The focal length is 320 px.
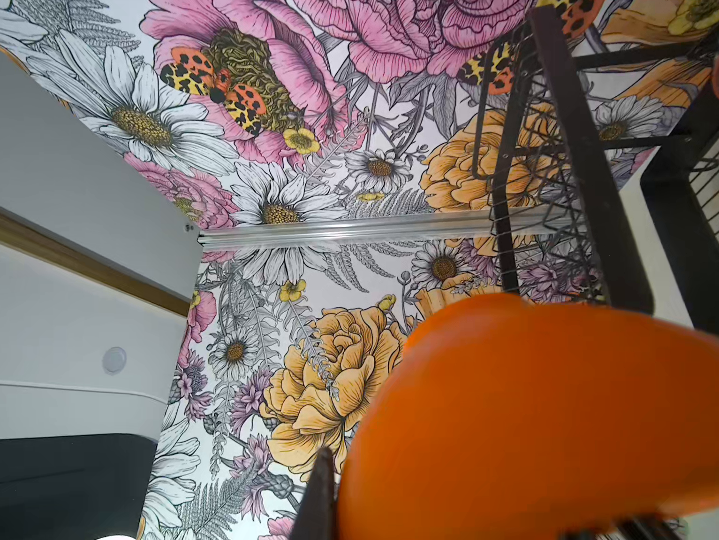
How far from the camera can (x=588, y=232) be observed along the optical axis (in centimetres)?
17.4

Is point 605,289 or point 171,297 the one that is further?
point 171,297

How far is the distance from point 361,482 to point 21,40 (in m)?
0.678

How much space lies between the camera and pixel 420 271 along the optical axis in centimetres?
70.9

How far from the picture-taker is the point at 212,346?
0.739 m

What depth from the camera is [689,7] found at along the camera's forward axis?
358 millimetres

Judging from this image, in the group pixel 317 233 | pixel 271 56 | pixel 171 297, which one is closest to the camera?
pixel 271 56

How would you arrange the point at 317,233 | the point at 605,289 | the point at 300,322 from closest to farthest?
the point at 605,289 → the point at 300,322 → the point at 317,233

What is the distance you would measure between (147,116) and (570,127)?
2.006ft

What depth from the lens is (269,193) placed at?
0.691 meters

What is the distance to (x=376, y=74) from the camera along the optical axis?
44.4 cm

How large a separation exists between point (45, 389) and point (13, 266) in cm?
52.1

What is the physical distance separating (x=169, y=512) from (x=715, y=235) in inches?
38.18

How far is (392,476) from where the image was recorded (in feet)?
0.208

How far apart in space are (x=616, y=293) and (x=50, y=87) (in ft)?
2.461

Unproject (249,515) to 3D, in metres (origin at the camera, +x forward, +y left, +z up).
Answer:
(0.585, 0.214, -0.442)

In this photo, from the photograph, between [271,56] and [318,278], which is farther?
[318,278]

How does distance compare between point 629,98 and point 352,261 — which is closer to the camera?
point 629,98

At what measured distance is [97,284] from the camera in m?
1.568

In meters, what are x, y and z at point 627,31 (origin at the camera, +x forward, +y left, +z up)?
(0.382, -0.304, 0.253)

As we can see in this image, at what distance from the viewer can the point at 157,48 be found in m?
0.427

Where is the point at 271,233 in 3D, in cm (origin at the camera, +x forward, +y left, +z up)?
(79.5, 22.5, 8.4)

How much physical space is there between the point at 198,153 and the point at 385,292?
460mm
